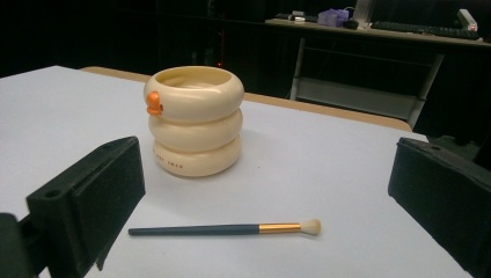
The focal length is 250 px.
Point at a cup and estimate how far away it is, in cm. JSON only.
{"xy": [195, 122], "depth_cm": 23.4}
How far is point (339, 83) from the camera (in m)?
1.601
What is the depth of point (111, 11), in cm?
136.2
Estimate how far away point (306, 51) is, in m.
1.596
